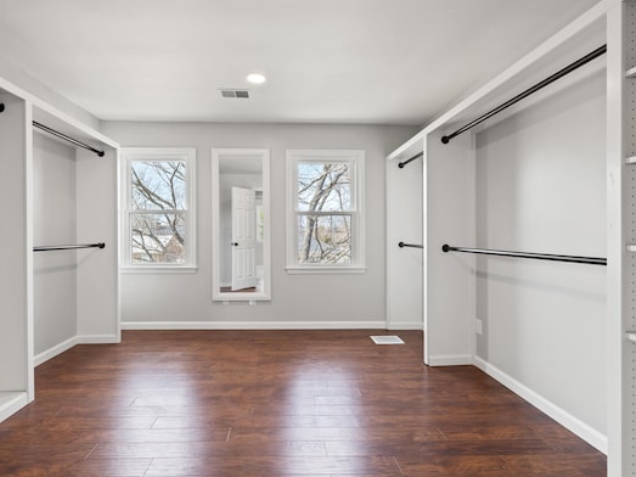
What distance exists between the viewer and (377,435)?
238 centimetres

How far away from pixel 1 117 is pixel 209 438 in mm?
2344

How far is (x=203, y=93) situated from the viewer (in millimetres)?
3816

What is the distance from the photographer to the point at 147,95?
386 centimetres

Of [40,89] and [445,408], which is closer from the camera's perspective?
[445,408]

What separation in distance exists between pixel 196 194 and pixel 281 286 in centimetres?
146

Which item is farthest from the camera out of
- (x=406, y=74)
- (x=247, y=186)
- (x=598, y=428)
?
(x=247, y=186)

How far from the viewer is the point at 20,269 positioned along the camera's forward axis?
262 centimetres

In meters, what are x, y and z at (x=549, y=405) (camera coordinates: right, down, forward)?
(1.39, 1.01, 2.69)

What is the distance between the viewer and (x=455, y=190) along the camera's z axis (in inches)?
144

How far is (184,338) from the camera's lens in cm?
446

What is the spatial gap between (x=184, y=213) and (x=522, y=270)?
3.53 meters

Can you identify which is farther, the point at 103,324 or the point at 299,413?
the point at 103,324

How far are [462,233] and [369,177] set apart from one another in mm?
1660

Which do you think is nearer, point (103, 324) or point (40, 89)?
point (40, 89)

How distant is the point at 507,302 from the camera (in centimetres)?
320

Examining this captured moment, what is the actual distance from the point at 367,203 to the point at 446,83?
1705 millimetres

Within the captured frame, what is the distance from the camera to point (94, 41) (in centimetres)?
276

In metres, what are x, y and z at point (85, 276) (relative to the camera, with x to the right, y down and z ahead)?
(-2.38, 0.39, 4.26)

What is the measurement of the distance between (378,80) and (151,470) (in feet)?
10.5

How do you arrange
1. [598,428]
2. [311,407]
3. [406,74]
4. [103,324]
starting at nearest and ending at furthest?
[598,428]
[311,407]
[406,74]
[103,324]

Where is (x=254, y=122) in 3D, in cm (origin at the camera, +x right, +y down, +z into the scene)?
(-73, -134, 487)

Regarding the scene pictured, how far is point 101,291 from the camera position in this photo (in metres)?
4.27
